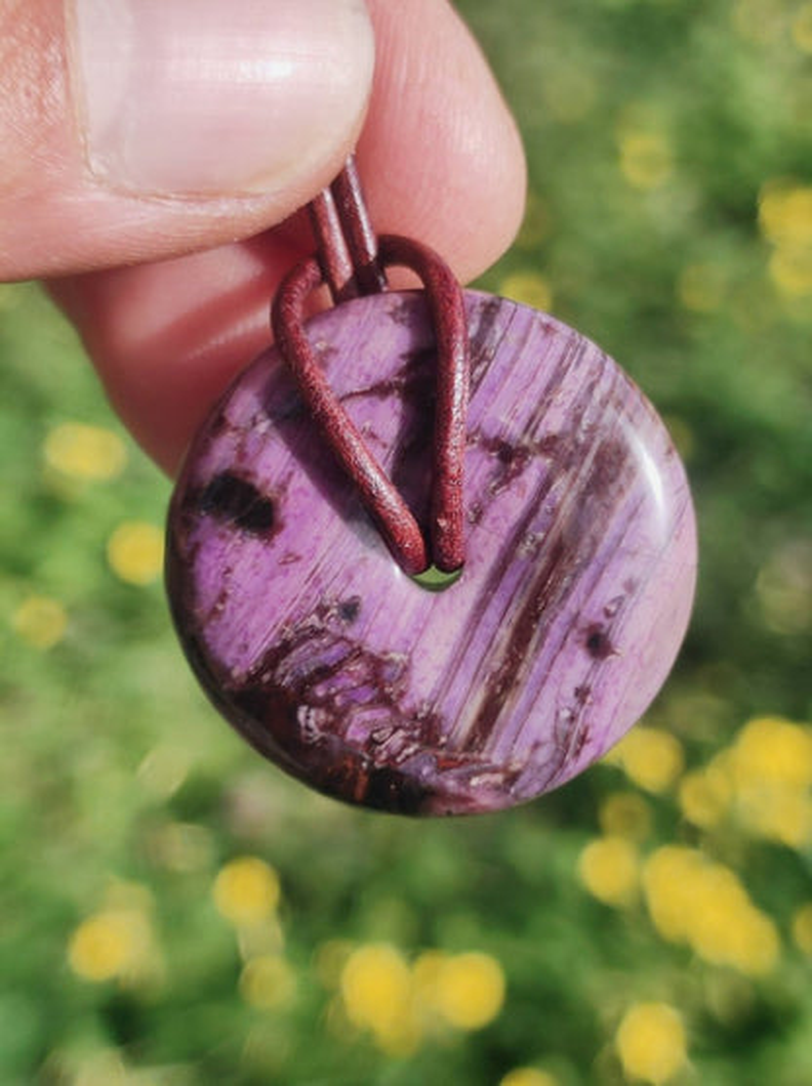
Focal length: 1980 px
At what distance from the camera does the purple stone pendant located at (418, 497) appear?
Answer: 4.4 inches
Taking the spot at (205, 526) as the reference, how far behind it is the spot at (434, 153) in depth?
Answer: 1.3 inches
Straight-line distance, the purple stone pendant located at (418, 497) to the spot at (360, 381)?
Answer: 0.3 inches
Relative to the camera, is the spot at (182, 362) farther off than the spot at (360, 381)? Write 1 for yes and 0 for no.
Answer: 1
